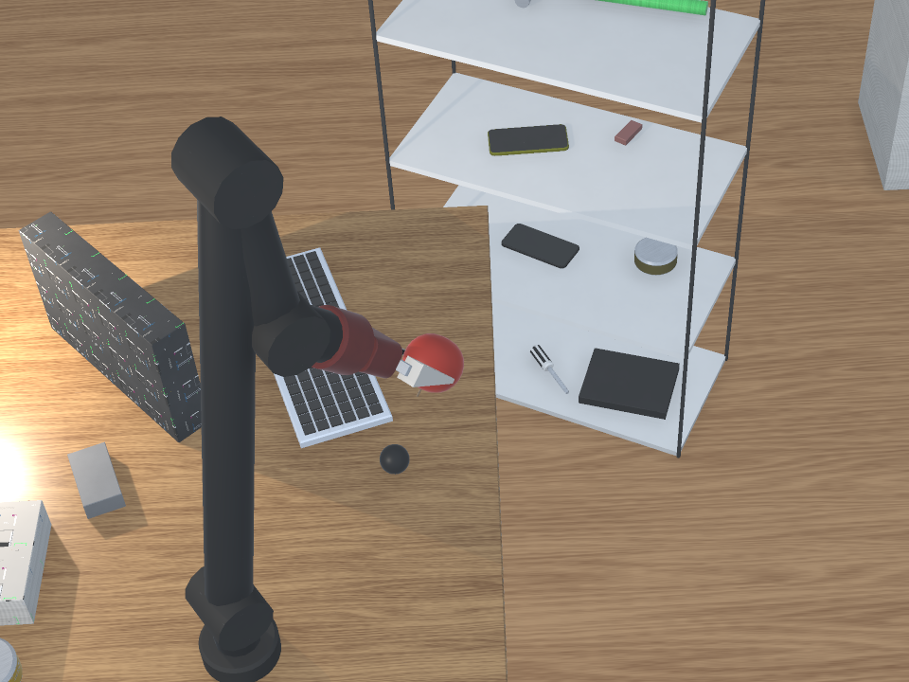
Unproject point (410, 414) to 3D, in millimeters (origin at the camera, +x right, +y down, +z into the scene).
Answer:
(-60, 100, 2209)

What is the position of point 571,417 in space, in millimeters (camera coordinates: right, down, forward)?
(242, 158, 3345)

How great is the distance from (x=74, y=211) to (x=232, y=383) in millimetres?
2394

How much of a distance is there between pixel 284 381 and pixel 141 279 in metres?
0.325

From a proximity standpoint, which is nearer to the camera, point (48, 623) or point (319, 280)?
point (48, 623)

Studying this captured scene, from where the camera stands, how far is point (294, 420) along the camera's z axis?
219.4 centimetres

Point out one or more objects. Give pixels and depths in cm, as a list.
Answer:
- ball (394, 458): 211.1 cm

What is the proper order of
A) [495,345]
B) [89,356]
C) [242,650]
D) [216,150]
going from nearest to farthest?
[216,150]
[242,650]
[89,356]
[495,345]

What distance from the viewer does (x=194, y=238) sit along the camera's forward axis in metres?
2.475

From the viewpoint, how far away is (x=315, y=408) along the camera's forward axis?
2.202m

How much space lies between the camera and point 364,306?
2355 millimetres

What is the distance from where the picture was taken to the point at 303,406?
86.84 inches

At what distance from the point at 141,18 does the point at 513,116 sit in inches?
66.14

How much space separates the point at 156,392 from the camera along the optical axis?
2145 millimetres

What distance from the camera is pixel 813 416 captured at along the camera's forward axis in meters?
3.329

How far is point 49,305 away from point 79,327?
8.0 centimetres

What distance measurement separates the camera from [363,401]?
2207 mm

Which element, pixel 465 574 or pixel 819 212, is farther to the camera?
pixel 819 212
